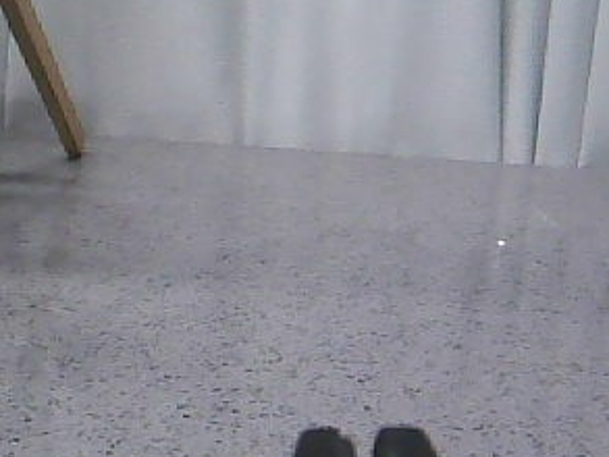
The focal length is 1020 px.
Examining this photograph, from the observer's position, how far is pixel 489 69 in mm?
756

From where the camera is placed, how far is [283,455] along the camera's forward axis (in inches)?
13.70

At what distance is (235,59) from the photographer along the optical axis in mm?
779

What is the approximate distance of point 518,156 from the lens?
2.544 feet

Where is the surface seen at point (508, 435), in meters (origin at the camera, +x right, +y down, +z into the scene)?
(0.073, 0.074, 0.367)

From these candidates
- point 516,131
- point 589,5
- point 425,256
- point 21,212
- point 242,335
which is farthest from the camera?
point 516,131

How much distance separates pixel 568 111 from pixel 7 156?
0.403m

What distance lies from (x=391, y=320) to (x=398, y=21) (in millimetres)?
345

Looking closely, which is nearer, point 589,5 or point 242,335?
point 242,335

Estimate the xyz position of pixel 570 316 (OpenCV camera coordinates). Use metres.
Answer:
(0.126, 0.042, 0.478)

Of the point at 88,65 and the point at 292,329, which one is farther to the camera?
the point at 88,65

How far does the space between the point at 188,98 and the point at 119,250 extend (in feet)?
0.857

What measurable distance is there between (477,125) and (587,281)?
0.264 m

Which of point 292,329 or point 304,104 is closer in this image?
point 292,329

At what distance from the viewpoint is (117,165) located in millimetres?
703

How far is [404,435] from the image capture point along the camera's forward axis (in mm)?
109

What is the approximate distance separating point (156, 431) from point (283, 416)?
46mm

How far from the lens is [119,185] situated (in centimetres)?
66.0

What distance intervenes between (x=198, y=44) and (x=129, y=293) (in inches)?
12.86

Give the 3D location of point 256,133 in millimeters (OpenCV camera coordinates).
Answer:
(-37, -73, 794)

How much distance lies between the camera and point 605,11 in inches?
28.30

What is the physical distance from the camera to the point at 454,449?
0.356 m

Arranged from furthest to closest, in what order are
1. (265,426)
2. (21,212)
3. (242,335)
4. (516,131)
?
(516,131)
(21,212)
(242,335)
(265,426)
